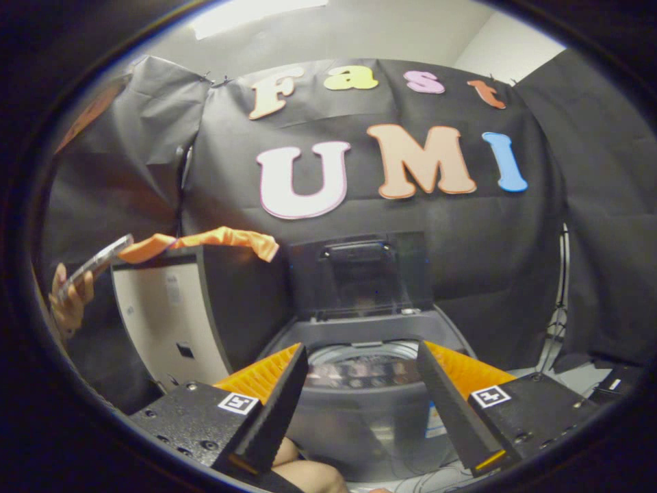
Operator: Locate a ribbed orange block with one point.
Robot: (263, 377)
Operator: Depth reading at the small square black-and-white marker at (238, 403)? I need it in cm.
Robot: 6.3
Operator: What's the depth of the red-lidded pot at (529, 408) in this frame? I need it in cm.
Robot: Not in the image.
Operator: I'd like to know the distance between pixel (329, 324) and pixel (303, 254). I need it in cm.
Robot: 22.0
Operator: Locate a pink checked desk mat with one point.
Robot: Not in this picture.
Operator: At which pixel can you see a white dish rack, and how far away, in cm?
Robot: No white dish rack in this image.
